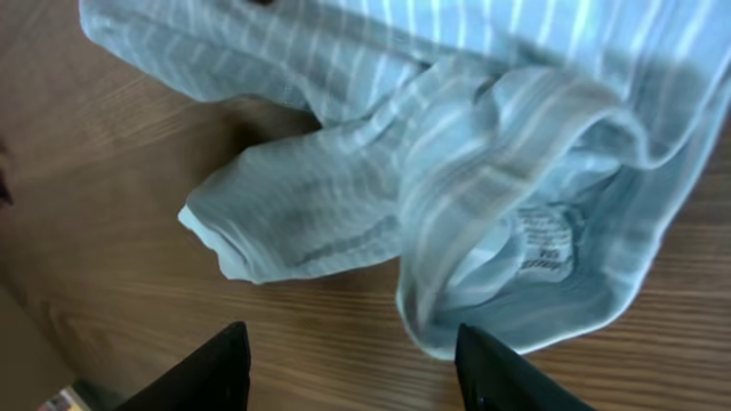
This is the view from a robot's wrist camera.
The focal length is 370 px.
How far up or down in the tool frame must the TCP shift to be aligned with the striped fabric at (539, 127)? It's 49 millimetres up in the gripper's frame.
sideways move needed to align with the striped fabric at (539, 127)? Something like 48 millimetres right.
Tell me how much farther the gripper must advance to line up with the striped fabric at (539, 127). 28 millimetres along the approach axis.
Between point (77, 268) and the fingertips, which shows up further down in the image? In the image, the fingertips appear further down.
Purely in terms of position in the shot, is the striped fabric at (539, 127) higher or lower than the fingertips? In the shot, the striped fabric at (539, 127) appears higher than the fingertips.
